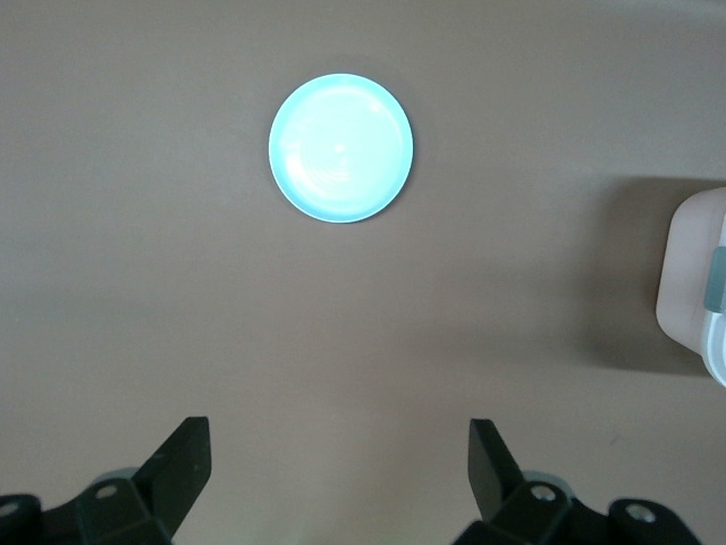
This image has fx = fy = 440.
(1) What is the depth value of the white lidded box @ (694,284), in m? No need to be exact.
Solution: about 0.48 meters
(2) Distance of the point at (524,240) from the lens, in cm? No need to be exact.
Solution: about 58 centimeters
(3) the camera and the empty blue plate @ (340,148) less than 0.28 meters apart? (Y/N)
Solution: N
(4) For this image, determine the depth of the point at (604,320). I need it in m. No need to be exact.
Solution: about 0.59 meters
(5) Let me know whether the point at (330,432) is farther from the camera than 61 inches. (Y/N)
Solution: N
